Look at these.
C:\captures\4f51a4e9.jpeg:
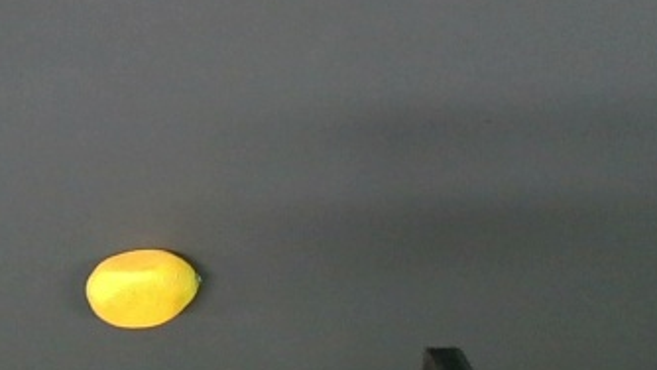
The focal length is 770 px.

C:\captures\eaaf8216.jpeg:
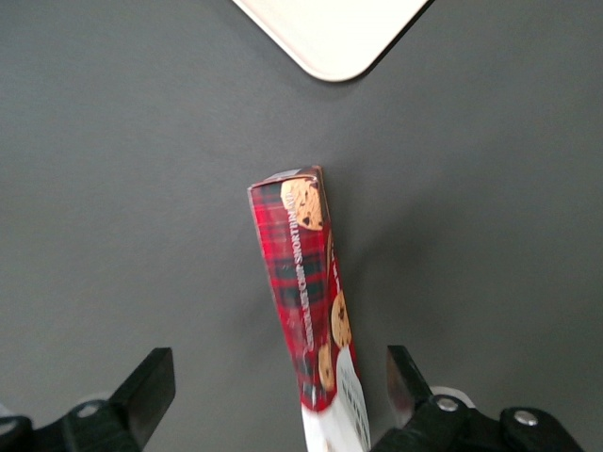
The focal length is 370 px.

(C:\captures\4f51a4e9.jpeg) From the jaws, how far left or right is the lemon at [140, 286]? Left by 0.067 m.
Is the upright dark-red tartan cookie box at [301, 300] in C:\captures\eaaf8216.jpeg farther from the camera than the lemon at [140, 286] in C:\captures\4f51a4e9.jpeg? No.
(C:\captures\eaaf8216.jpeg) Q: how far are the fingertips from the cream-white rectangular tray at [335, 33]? Around 0.231 m.
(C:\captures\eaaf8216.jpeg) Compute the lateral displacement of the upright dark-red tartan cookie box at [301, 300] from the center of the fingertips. Right by 0.011 m.
